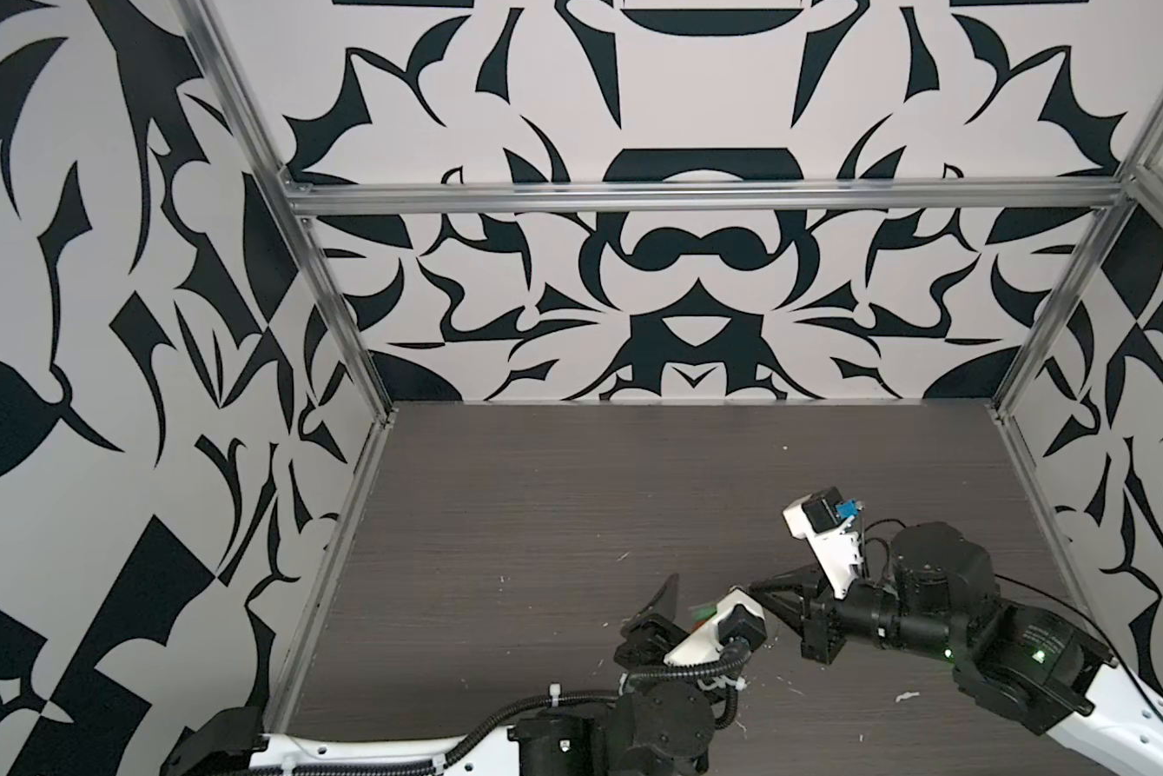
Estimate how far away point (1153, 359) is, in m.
0.907
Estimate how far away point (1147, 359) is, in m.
0.915
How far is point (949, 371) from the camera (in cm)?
122.2
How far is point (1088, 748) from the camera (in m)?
0.473
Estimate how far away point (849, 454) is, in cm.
118.4
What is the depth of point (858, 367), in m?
1.231
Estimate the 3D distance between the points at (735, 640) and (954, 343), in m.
0.893
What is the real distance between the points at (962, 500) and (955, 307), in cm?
32.9
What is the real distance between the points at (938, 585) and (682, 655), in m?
0.224
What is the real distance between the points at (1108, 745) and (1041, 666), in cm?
6.3
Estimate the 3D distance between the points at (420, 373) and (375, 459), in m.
0.178
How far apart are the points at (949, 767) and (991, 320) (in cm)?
74.0
